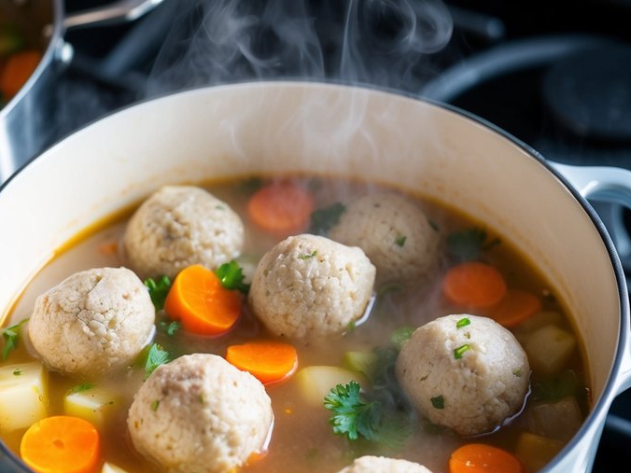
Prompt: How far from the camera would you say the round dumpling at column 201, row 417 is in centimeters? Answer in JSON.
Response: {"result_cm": 62.1}

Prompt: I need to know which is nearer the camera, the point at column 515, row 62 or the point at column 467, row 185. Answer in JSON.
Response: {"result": "point at column 467, row 185"}

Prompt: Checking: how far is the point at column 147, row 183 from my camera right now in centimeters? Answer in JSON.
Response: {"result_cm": 74.9}

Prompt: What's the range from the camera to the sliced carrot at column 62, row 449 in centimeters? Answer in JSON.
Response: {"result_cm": 64.8}

